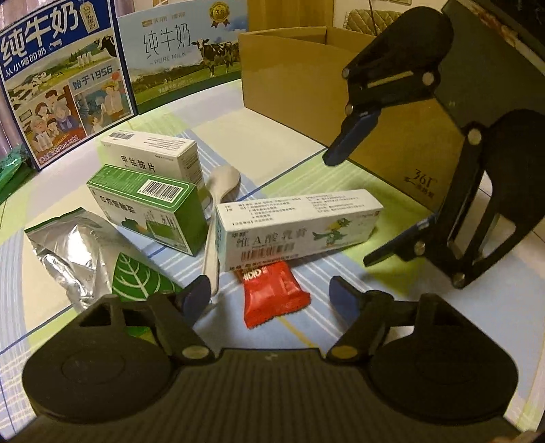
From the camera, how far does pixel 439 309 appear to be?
0.076 meters

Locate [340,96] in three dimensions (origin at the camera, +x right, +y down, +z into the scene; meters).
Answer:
(0.075, -0.131, 0.246)

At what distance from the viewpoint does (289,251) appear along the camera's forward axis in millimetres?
174

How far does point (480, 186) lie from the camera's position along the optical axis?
261mm

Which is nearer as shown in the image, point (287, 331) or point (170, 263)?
point (287, 331)

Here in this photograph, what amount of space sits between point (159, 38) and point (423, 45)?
43.4cm

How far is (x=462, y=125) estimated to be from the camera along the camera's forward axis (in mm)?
86

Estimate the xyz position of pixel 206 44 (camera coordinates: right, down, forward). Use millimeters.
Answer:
(-127, -340, 402)

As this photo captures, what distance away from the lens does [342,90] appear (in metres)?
0.238

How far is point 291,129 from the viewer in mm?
341

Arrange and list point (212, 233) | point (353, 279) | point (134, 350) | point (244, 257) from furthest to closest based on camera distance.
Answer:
point (212, 233), point (353, 279), point (244, 257), point (134, 350)

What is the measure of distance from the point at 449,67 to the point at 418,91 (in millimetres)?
25

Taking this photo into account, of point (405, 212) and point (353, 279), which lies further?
point (405, 212)

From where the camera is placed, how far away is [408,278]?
0.599 feet

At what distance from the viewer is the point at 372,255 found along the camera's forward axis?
15.7 centimetres

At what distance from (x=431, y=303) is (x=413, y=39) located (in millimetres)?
136

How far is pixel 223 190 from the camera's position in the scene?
0.237 meters

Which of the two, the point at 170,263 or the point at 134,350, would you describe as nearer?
the point at 134,350

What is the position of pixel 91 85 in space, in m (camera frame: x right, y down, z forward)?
(-0.303, -0.225, 0.306)

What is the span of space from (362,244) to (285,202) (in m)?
0.088

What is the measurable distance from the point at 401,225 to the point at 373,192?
0.162ft

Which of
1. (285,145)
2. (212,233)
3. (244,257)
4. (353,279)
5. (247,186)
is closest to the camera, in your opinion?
(244,257)

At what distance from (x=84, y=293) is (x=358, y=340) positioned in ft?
0.594
